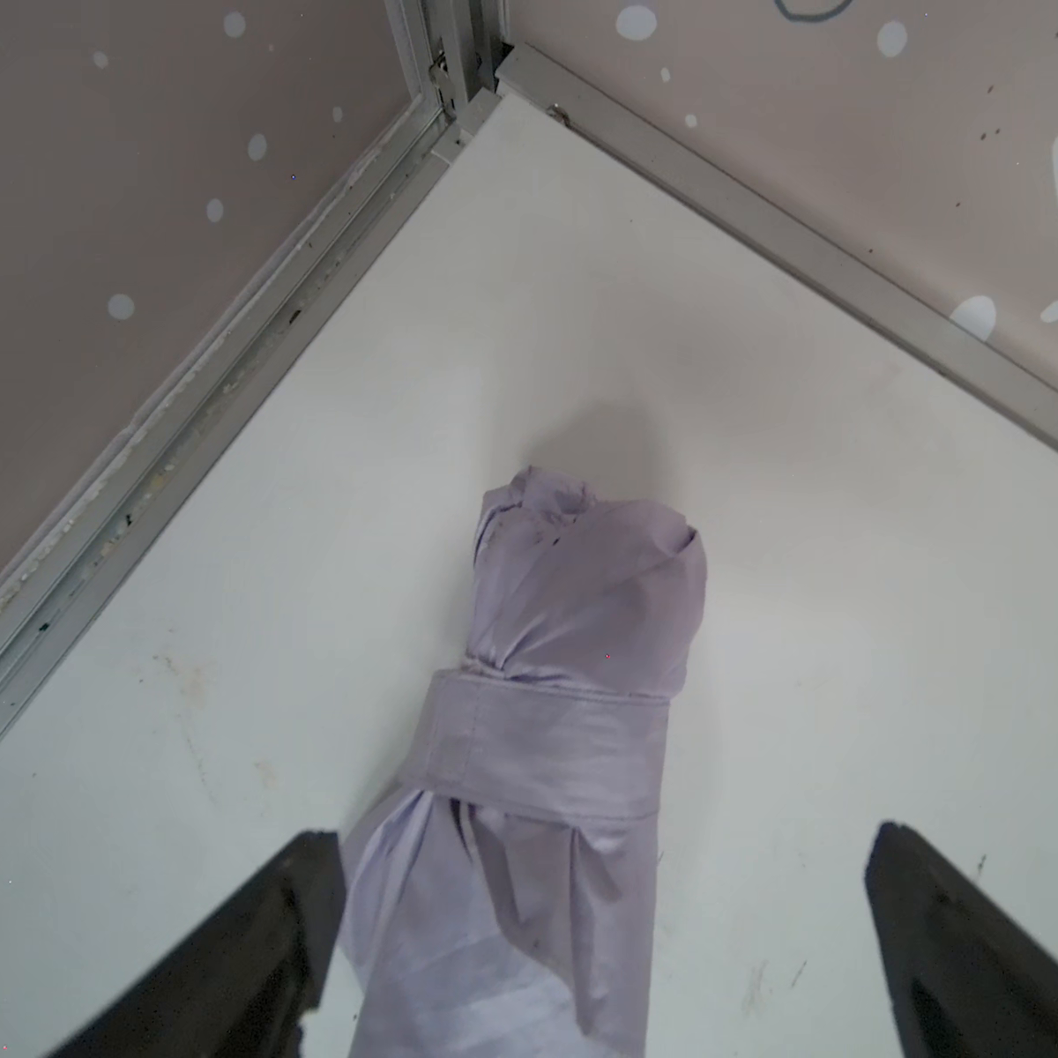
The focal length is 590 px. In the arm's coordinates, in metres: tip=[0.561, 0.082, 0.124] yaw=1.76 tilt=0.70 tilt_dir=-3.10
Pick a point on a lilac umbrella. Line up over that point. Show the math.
Lilac umbrella: pixel (502, 868)
Going straight down, the gripper lands at: (583, 787)
Error right in the image ~ -0.019 m
Error up in the image ~ -0.019 m
Image right, in the arm's axes = (cos(yaw), sin(yaw)) = (cos(1.76), sin(1.76)) = (-0.188, 0.982)
Image up, in the arm's axes = (-sin(yaw), cos(yaw)) = (-0.982, -0.188)
Move = error right * image right + error up * image up = -0.019 * (-0.188, 0.982) + (-0.019) * (-0.982, -0.188) = (0.022, -0.015) m
New position = tip + move = (0.561, 0.082) + (0.022, -0.015) = (0.583, 0.067) m
Length of the move = sqrt(0.022**2 + (-0.015)**2) = 0.027 m
Lined up before moving (within 0.02 m)? 0.027 >= 0.02, so no
